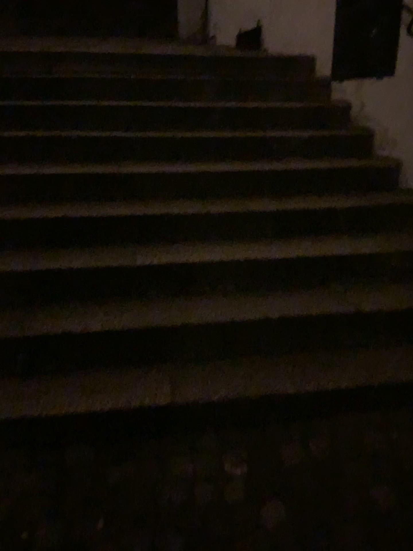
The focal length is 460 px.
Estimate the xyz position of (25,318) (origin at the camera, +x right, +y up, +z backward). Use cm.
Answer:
(-75, -21, -191)

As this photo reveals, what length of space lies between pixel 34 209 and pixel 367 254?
1771 mm

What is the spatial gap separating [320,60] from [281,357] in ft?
8.81

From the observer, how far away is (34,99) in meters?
3.11

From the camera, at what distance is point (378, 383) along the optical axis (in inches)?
72.7

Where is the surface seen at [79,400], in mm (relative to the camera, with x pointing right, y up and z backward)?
(-462, -480, -1676)

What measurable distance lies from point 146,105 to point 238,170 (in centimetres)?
98

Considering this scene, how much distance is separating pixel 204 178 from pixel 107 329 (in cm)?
112

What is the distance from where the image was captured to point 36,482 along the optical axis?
1.48m

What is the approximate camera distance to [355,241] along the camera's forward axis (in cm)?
237

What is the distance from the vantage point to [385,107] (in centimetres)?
282

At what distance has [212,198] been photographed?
2.46 metres

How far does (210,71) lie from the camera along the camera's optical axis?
3.36 m

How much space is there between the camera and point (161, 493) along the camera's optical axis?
1459 mm

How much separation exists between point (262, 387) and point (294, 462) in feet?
1.03

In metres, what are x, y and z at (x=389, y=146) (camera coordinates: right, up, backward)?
(1.14, 0.76, -2.83)

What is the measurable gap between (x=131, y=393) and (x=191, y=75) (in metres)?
2.48

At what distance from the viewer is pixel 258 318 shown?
1964 mm
